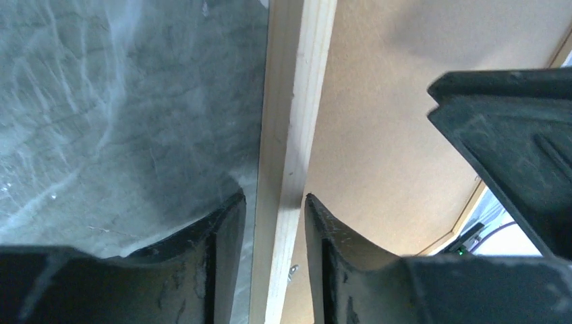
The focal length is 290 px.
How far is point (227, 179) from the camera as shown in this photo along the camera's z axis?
140 mm

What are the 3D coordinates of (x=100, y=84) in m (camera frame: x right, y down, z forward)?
(-0.057, -0.025, 0.089)

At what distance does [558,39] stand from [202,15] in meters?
0.324

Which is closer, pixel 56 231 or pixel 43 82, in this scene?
pixel 43 82

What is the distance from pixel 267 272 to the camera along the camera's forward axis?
17.0cm

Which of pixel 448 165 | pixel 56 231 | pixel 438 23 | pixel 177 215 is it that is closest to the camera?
pixel 56 231

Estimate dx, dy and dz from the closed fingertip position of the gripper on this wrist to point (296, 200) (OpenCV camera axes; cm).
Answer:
(1.2, 0.0, -0.7)

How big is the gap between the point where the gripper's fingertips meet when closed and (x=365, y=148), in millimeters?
72

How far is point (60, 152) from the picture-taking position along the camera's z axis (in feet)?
0.305

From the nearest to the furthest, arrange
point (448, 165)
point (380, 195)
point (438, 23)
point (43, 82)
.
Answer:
point (43, 82) → point (438, 23) → point (380, 195) → point (448, 165)

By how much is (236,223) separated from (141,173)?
1.65 inches

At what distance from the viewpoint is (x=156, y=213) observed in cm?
12.7

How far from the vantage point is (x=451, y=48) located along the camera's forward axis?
17.7 centimetres

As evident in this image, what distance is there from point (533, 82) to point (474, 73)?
0.83 inches

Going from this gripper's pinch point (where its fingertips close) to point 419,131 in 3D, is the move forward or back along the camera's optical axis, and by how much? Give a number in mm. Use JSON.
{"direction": "forward", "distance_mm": 63}

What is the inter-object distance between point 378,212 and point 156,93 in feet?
0.654

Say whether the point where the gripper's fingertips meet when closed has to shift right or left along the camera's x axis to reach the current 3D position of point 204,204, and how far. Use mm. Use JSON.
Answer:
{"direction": "left", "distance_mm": 33}

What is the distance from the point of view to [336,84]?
139mm

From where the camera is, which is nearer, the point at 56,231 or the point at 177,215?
the point at 56,231

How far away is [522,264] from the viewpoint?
0.109ft

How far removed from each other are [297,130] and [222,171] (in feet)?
0.135

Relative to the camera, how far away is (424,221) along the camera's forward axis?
1.068ft

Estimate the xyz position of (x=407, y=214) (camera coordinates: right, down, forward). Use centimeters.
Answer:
(11.9, 4.9, 28.3)

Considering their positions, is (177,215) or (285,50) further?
(177,215)

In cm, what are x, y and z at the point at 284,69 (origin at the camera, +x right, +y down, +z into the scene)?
(0.0, -3.5, 10.9)

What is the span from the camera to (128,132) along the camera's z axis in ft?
0.334

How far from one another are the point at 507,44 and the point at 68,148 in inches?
10.92
